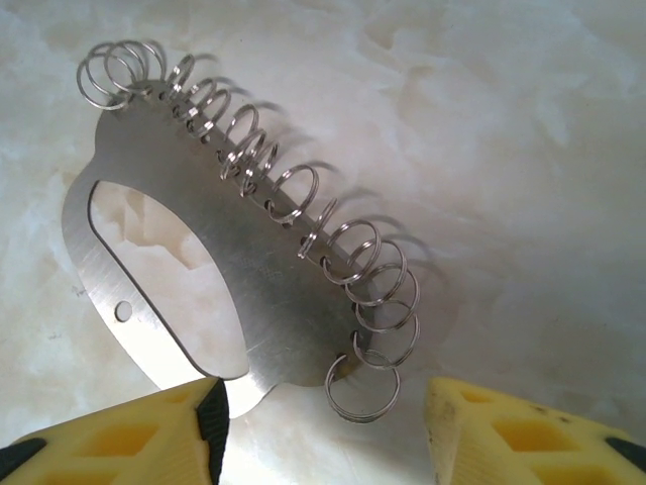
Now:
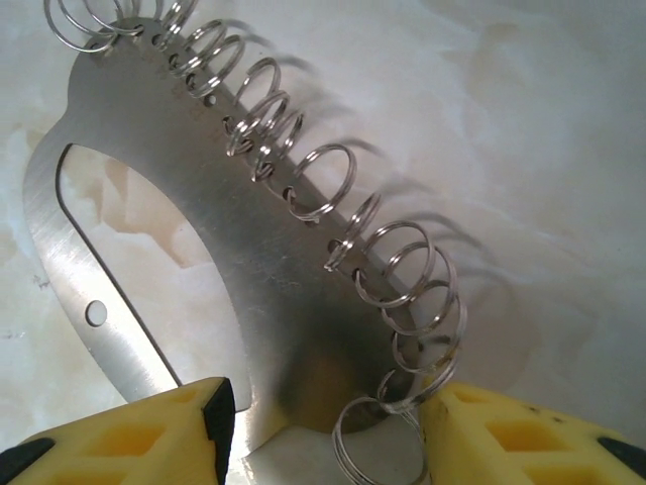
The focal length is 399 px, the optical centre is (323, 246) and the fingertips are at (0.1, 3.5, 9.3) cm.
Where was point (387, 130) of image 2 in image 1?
[341, 152]
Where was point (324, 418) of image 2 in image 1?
[306, 375]
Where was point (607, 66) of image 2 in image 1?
[499, 92]
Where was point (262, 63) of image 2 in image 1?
[244, 108]
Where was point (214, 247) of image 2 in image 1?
[214, 250]
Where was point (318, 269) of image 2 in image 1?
[294, 260]
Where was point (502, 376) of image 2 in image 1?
[440, 330]
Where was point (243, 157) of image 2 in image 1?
[233, 179]
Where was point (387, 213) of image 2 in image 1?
[345, 214]
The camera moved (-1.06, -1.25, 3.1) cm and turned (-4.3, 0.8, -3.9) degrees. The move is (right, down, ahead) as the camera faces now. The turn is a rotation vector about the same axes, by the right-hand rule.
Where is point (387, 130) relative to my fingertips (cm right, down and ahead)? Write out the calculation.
In image 1: (341, 152)
Lens distortion: small
Corrected for the turn = (341, 152) rotated by (4.3, -0.8, 3.9) degrees = (343, 121)
Shift in x = 343 - 387 = -44 px
Pixels from centre = 343 - 323 = 20 px
Depth = (focal length · move right - pixels from centre · move ahead) / shift = (399 · (-1.06) - 20 · 3.1) / (-44) = (-422.94 - 62) / (-44) = -484.94 / (-44) = 11.0 cm
Right of the camera = (x - centre x) · depth / focal length = (387 - 323) · 11.0 / 399 = 1.8 cm
Down from the camera = (y - centre y) · depth / focal length = (130 - 246) · 11.0 / 399 = -3.2 cm
From the fingertips = (right, down, depth) - fingertips = (1.8, -3.2, 11.0) - (0.1, 3.5, 9.3) = (1.7, -6.7, 1.7) cm
If I closed now, would that point be between the fingertips? no
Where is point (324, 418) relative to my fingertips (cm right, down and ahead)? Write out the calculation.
In image 1: (306, 375)
Lens distortion: small
Corrected for the turn = (306, 375) rotated by (4.3, -0.8, 3.9) degrees = (293, 341)
Shift in y = 341 - 418 = -77 px
Pixels from centre = 341 - 246 = 95 px
Depth = (focal length · move down - pixels from centre · move ahead) / shift = (399 · (-1.25) - 95 · 3.1) / (-77) = (-498.75 - 294.5) / (-77) = -793.25 / (-77) = 10.3 cm
Right of the camera = (x - centre x) · depth / focal length = (324 - 323) · 10.3 / 399 = 0.0 cm
Down from the camera = (y - centre y) · depth / focal length = (418 - 246) · 10.3 / 399 = 4.4 cm
From the fingertips = (right, down, depth) - fingertips = (0.0, 4.4, 10.3) - (0.1, 3.5, 9.3) = (-0.1, 0.9, 1.0) cm
If I closed now, would that point be between the fingertips? maybe
